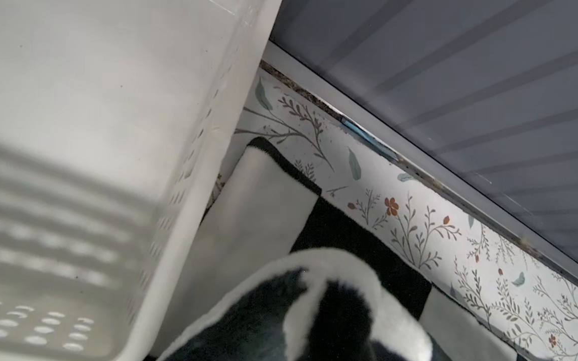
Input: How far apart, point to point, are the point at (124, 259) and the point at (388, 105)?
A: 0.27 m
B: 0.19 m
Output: A: 0.27 m
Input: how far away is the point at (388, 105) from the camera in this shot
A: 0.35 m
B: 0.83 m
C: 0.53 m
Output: A: 0.35 m
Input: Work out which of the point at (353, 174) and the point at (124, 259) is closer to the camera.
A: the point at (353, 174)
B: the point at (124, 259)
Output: B: the point at (124, 259)
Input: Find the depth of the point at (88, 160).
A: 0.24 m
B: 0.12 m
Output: A: 0.24 m
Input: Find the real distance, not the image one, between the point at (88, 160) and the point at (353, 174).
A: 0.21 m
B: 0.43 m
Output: A: 0.21 m
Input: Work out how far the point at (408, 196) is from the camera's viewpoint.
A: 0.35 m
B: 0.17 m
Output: A: 0.35 m
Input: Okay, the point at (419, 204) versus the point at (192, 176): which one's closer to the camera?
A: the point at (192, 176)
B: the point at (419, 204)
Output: A: the point at (192, 176)
